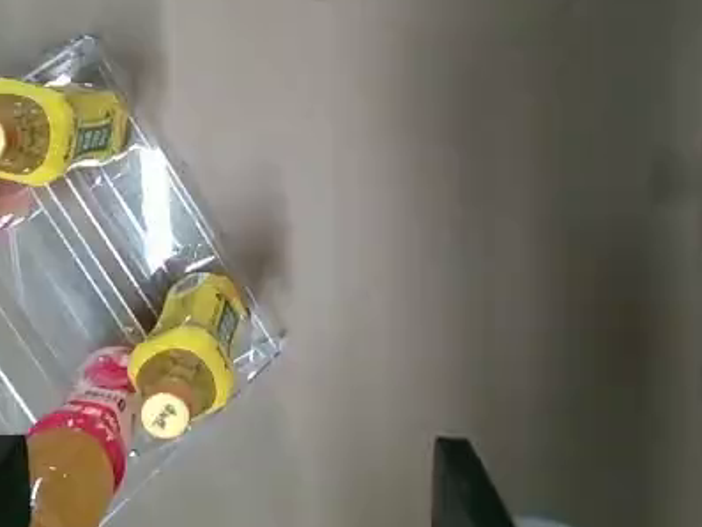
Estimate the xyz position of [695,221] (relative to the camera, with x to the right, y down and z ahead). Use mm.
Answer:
(293, -37, 621)

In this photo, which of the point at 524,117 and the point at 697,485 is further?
the point at 697,485

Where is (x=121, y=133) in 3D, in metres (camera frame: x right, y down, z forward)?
(-0.188, -0.106, 0.539)

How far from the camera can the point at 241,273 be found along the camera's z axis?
1.973 ft

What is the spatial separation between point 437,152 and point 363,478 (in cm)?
30.7

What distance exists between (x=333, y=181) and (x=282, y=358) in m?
0.166

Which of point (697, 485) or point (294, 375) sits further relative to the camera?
point (697, 485)

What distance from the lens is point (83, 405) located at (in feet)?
1.420

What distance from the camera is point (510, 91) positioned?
0.583 meters

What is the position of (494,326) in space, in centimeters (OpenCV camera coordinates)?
(12.5, 5.5, 63.0)

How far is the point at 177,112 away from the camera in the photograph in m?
0.564

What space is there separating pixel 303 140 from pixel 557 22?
0.753 ft

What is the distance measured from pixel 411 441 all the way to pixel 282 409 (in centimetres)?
12.2

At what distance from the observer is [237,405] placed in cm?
63.0

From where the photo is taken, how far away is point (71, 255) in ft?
1.917

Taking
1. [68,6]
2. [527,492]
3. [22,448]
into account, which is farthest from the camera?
[527,492]

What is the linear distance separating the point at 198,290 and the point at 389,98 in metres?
0.225

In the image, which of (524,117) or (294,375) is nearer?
(524,117)

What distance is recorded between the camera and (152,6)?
54.3cm

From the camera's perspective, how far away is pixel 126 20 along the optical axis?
543 millimetres

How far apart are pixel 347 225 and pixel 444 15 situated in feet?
0.630

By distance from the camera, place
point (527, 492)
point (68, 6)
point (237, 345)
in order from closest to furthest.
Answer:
point (68, 6)
point (237, 345)
point (527, 492)

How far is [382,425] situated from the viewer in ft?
2.113
